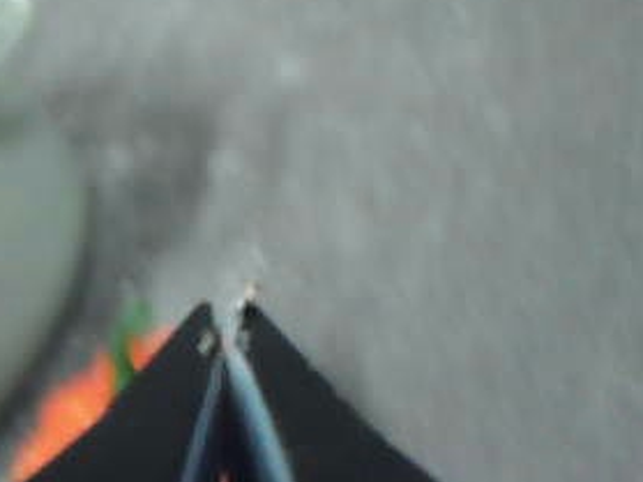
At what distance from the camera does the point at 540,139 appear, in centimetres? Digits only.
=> 38.2
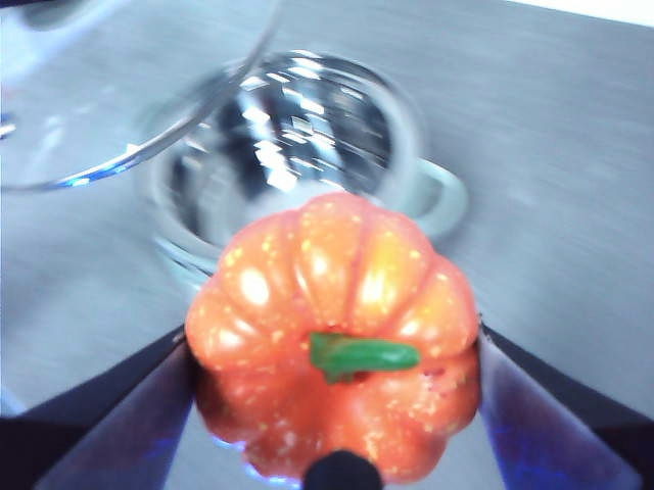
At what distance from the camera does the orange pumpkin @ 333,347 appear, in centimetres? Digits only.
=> 10.9
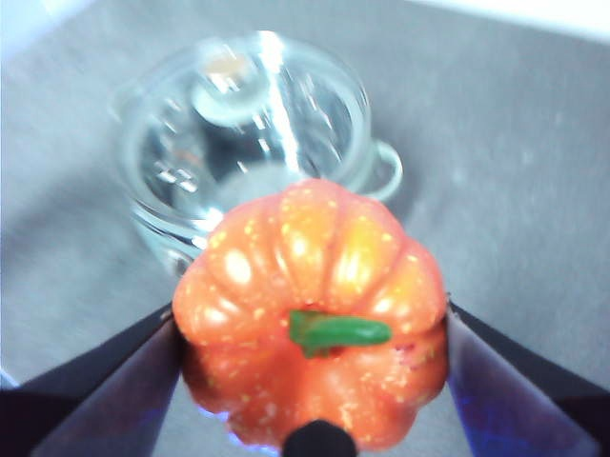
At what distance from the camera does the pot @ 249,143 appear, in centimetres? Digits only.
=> 51.9
